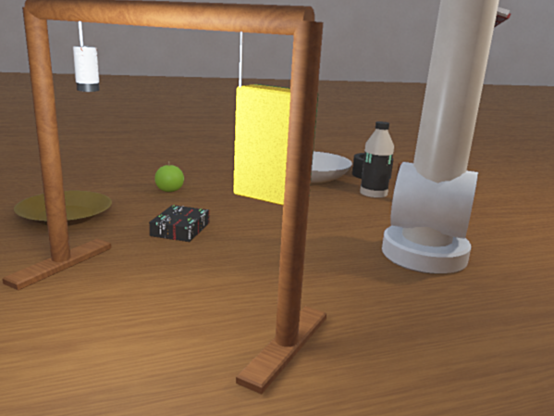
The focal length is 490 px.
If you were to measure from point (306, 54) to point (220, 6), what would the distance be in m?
0.101

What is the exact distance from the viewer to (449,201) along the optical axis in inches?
28.44

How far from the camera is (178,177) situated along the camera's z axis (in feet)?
3.380

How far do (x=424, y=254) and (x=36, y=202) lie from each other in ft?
2.266

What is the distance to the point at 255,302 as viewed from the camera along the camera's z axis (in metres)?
0.646

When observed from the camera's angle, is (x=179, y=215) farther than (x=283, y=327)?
Yes

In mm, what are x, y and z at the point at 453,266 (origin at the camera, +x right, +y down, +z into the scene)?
(270, 89, 748)

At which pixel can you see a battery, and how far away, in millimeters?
(86,69), 577 millimeters

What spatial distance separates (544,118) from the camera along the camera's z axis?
2.456m

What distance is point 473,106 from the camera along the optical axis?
0.714 metres

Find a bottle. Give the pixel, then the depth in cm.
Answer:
[377, 162], 107.0 cm

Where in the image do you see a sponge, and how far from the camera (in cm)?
(262,142), 49.3 cm

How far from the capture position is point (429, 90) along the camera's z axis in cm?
73.2

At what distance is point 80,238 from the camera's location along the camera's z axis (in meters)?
0.806

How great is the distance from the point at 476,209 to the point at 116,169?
2.746 feet

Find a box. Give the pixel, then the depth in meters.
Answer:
(179, 223), 0.817 meters

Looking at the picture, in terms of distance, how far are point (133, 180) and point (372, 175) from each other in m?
0.537

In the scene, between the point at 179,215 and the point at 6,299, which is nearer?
the point at 6,299

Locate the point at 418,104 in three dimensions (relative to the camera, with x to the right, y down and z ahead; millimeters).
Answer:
(777, -569, 2701)

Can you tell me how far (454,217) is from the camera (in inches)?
28.49

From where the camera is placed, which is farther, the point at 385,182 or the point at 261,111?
the point at 385,182
